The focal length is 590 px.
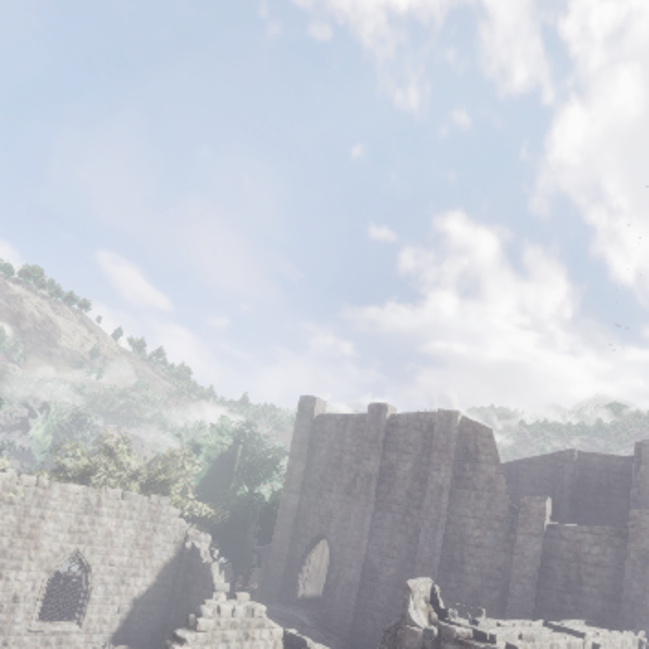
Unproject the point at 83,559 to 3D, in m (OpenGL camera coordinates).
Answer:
(-10.36, -10.48, -25.22)

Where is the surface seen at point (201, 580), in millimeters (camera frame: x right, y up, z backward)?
(-5718, -12238, -26641)

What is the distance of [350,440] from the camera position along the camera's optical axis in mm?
33955

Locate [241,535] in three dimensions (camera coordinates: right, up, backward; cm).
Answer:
(-519, -1385, -3644)

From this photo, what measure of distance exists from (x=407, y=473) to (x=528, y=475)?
10558 millimetres

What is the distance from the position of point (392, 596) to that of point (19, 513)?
707 inches

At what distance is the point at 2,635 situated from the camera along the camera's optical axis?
2284cm

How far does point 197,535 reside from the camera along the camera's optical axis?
28.6 metres

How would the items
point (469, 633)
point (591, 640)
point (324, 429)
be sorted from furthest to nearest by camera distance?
1. point (324, 429)
2. point (591, 640)
3. point (469, 633)

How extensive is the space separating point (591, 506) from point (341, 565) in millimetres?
16091

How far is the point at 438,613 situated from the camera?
1797cm

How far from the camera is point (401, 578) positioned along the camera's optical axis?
29290 millimetres

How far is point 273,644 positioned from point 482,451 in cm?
1494

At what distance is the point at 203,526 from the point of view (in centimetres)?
3249

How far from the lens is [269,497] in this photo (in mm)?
43709

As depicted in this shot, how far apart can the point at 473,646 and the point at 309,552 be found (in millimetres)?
18091

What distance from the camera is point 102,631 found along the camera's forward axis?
2518 centimetres

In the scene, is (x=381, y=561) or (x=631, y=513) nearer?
(x=631, y=513)

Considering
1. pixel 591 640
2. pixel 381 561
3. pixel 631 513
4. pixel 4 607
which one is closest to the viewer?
pixel 591 640

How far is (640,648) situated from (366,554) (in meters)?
14.0

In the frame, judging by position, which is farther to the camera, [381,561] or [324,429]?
[324,429]

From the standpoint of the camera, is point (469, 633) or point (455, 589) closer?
point (469, 633)

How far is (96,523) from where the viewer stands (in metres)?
25.8
